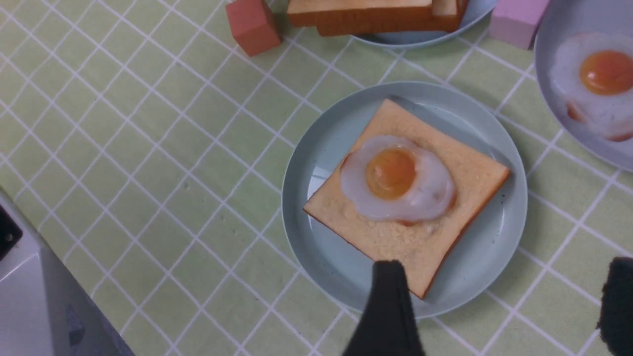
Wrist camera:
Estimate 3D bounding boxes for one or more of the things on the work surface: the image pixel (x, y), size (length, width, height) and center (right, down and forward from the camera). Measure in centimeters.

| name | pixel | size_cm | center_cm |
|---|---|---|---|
| gray plate | [486, 247] | [18.5, 18.1, 1.7] | [6.4, 1.2, 35.5] |

